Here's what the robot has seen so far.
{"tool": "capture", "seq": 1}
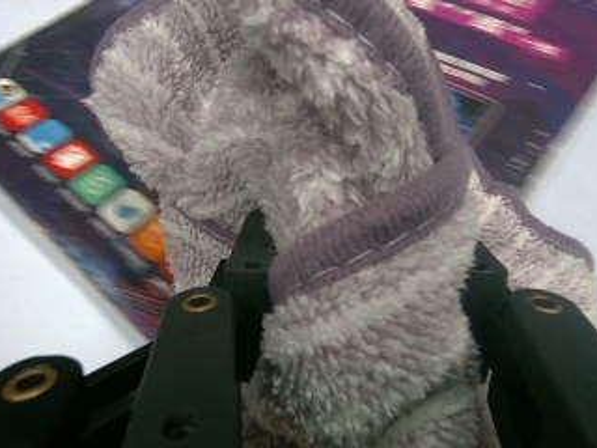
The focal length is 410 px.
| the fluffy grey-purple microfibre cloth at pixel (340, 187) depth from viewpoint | 0.075 meters |
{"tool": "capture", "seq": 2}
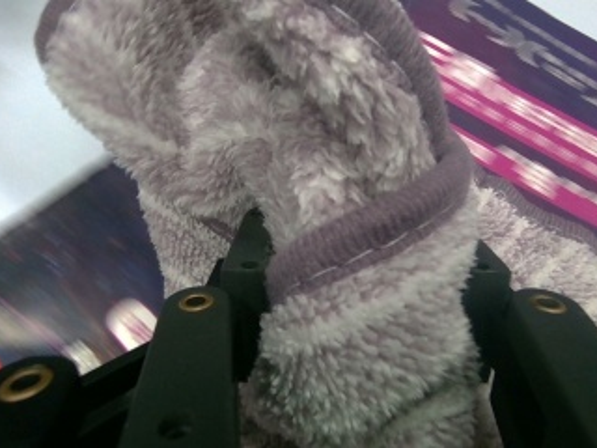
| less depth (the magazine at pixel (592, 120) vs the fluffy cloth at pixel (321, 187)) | the fluffy cloth |
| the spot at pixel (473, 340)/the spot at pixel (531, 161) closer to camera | the spot at pixel (473, 340) |
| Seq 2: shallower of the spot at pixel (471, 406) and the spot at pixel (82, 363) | the spot at pixel (471, 406) |
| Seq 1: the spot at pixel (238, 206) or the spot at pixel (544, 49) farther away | the spot at pixel (544, 49) |
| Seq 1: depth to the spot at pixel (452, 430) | 0.073 meters |
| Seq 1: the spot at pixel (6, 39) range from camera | 0.171 meters |
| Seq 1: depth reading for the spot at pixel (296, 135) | 0.080 meters |
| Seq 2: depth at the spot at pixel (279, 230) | 0.080 meters |
